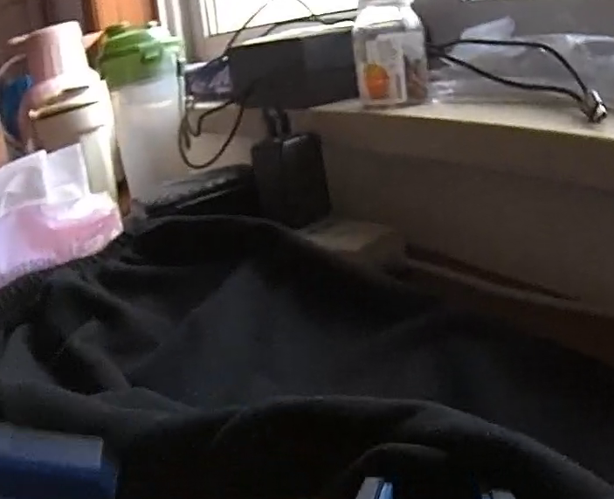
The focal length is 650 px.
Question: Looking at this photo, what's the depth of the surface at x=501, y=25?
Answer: About 0.451 meters

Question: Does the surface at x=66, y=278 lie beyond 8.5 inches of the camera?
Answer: Yep

